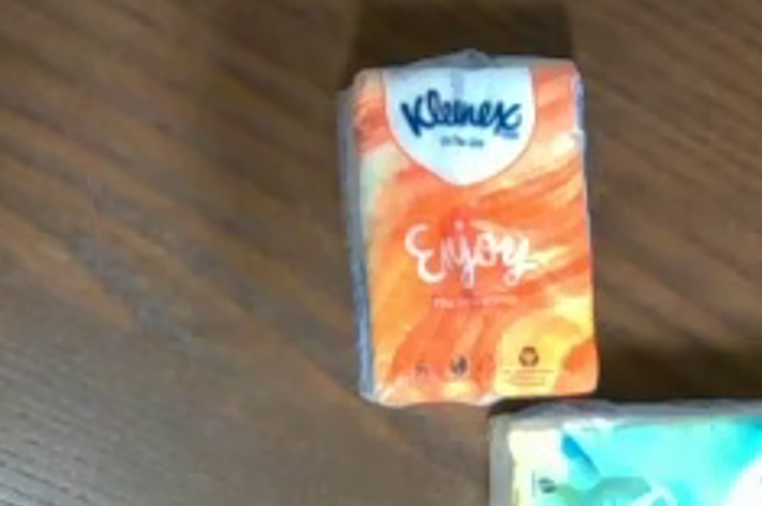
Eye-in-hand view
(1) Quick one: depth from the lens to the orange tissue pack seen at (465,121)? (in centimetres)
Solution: approximately 23.0 cm
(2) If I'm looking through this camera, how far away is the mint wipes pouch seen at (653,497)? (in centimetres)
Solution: approximately 23.8 cm
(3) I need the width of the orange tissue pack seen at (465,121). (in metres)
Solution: approximately 0.054 m
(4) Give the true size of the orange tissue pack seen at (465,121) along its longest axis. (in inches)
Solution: approximately 3.0 in
